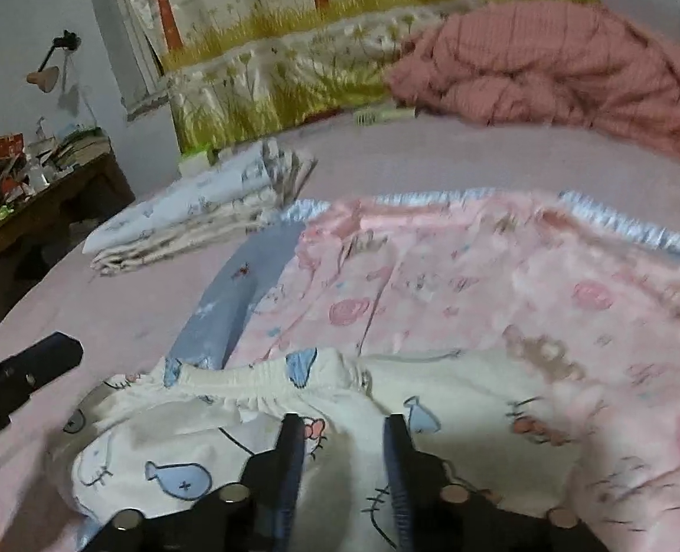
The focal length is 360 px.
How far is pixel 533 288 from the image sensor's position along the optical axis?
0.22m

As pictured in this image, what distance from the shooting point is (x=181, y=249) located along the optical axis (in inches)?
18.01

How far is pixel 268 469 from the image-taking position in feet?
0.27

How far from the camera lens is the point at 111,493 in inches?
4.54

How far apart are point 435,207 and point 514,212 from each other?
0.09 m

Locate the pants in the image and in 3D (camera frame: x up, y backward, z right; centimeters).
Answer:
(179, 464), at (-7.4, -12.3, -6.6)

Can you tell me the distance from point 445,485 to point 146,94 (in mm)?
1774

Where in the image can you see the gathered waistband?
(256, 378)

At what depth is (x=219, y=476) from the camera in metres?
0.12

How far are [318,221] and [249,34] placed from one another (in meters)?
0.93

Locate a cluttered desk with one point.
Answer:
(19, 227)

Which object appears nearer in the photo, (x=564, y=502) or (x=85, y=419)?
(x=564, y=502)

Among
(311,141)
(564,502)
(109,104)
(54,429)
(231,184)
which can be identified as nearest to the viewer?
(564,502)

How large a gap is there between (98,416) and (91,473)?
49 mm

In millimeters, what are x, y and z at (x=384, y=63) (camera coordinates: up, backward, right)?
(658, -971, 130)

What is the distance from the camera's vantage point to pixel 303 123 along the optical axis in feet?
3.60

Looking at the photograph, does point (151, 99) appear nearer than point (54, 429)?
No

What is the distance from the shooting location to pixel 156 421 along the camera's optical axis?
0.15m

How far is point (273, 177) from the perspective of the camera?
0.45m

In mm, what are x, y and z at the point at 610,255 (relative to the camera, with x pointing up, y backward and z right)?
(24, -219, 202)
